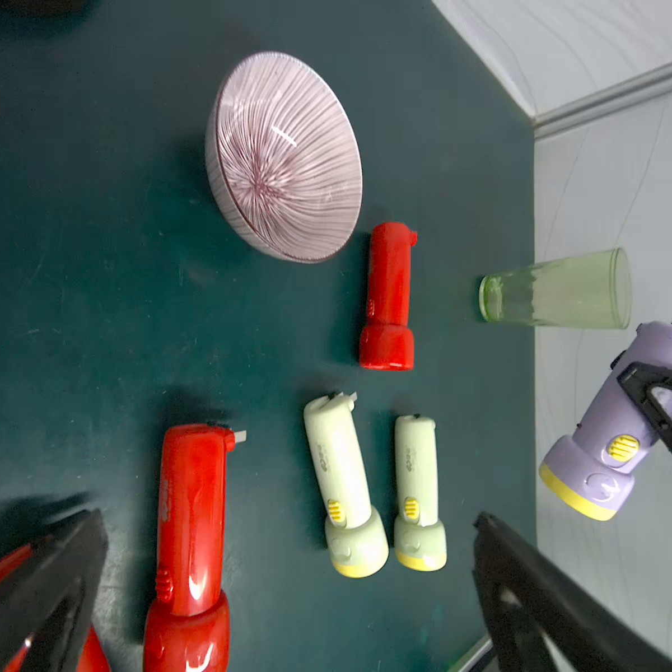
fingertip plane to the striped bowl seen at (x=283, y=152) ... 219 millimeters.
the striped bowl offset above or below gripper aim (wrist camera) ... Up: 70 millimeters.
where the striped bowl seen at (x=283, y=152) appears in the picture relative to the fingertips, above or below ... Above.
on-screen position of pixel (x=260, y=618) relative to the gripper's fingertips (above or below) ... Below.
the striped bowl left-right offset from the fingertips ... Left: 5 millimeters.
